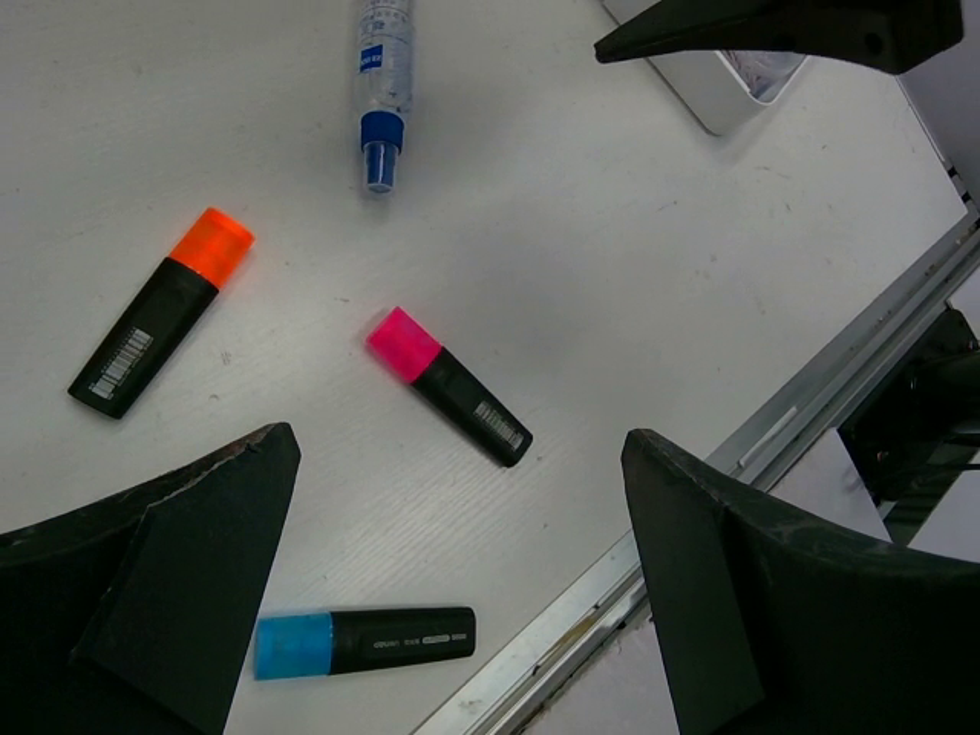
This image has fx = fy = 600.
the metal rail at (827, 398)/the pink highlighter at (449, 385) farther from lens: the metal rail
est. length of the orange highlighter at (161, 311): 10.5 centimeters
the blue highlighter at (365, 640) range from camera: 27.6 centimeters
